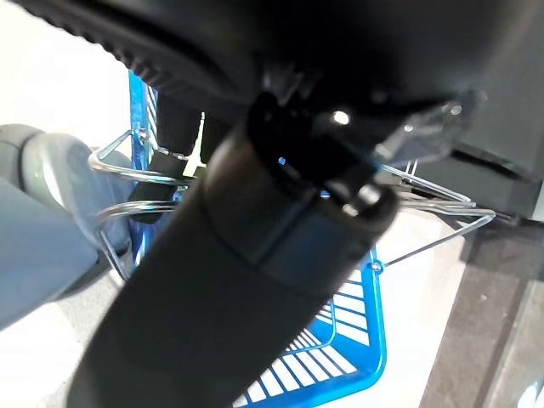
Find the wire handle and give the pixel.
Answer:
[441,212]

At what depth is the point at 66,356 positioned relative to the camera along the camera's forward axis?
42.1 centimetres

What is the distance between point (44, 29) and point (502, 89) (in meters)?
0.658

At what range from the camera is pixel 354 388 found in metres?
0.264

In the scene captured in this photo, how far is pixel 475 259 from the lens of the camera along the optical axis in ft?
1.993

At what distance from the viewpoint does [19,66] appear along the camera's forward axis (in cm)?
34.6

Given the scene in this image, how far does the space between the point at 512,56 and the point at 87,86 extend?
617 mm

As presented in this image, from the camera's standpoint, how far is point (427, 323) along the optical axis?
1.993ft

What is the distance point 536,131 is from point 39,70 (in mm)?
749

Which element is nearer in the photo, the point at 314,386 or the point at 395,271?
the point at 314,386

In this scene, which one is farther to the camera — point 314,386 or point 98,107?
point 98,107

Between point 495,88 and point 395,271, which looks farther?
point 395,271

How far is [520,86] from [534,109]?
46 mm

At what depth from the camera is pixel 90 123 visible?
38.1 cm

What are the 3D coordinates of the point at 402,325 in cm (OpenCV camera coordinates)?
(29.8, 24.9, 59.0)

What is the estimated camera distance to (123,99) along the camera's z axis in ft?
1.269

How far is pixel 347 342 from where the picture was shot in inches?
12.12

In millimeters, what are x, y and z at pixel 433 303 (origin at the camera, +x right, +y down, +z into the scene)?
(376, 202, 601)
